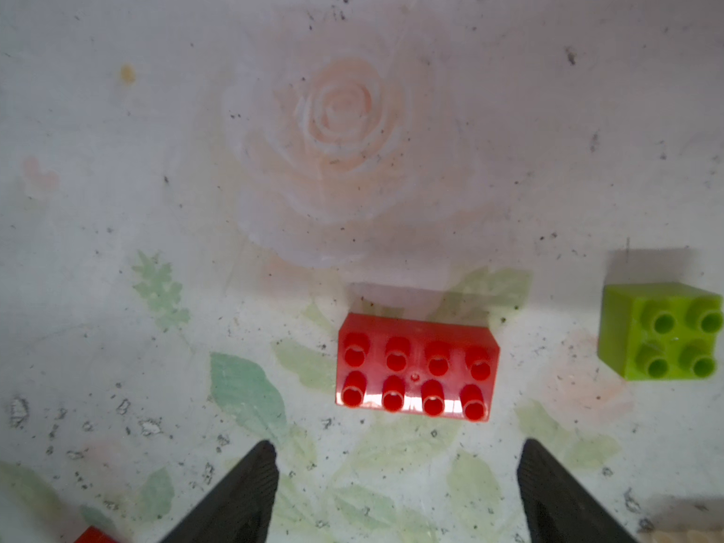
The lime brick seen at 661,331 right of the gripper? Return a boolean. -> true
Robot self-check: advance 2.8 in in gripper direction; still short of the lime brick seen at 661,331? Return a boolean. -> false
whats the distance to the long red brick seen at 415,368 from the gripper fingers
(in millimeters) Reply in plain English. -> From the end effector fingertips to the long red brick seen at 415,368 it is 36 mm.
